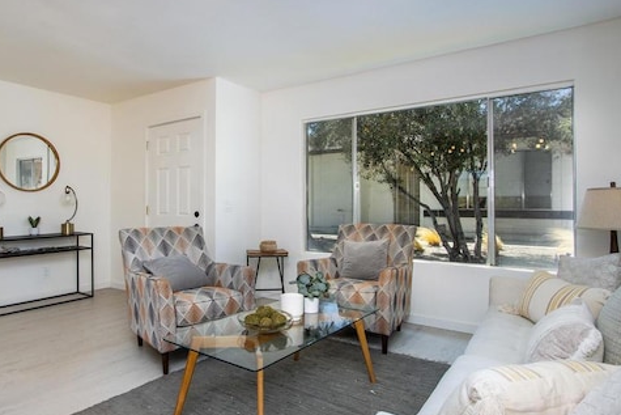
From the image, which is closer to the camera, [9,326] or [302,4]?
[302,4]

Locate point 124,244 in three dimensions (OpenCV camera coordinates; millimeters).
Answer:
(-1444, 284, 3062)

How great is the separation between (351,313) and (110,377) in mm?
1589

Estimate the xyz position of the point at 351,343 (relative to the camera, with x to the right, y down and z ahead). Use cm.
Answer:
(30, 106, 328)

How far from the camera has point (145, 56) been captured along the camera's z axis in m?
3.51

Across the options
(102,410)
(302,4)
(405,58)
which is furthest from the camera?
(405,58)

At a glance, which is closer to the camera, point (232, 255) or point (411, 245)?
point (411, 245)

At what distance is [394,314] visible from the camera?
3.13 metres

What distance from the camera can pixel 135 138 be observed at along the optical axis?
194 inches

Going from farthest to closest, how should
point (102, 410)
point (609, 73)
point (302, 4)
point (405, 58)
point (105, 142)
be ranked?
point (105, 142), point (405, 58), point (609, 73), point (302, 4), point (102, 410)

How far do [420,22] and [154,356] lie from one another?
309cm

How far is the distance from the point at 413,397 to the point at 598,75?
2689 mm

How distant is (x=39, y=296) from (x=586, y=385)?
508cm

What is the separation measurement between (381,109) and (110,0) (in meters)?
2.57

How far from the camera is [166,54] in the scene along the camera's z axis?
348cm

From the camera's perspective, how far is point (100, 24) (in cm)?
282

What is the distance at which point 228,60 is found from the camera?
146 inches

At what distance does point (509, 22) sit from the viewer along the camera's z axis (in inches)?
124

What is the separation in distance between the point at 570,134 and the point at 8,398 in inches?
167

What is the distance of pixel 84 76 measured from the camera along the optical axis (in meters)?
3.98

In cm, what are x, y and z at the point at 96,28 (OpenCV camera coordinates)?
(-159, -133, 288)

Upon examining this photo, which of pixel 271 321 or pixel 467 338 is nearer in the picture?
pixel 271 321

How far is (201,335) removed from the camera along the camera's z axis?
217 cm
